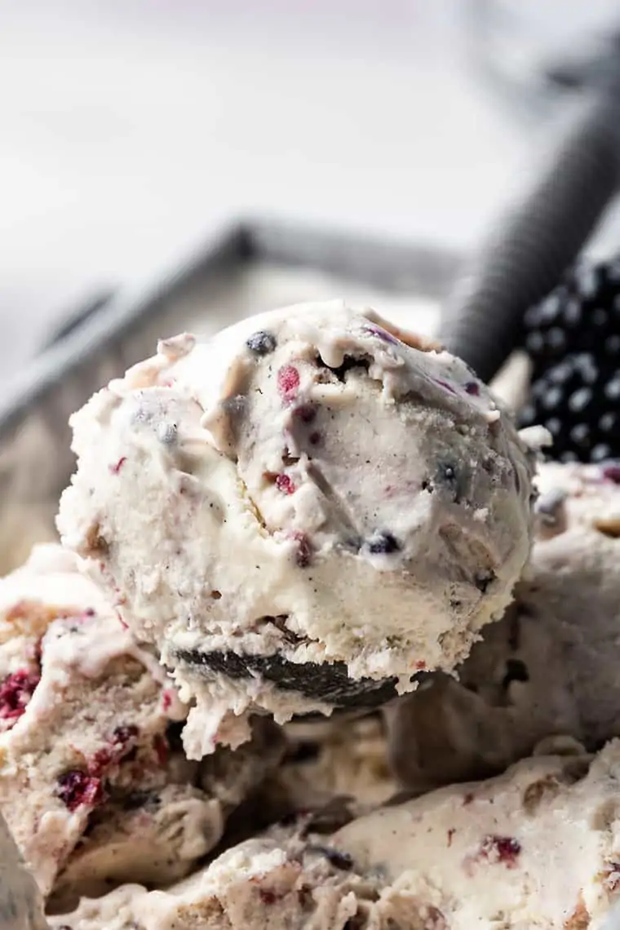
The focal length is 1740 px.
> What's the camera's distance to the scoop of ice cream at column 299, row 510 (millimetres)? Format: JSON
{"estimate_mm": 209}
> The scoop of ice cream at column 299, row 510 width (millimetres)? Format: JSON
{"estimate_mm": 58}
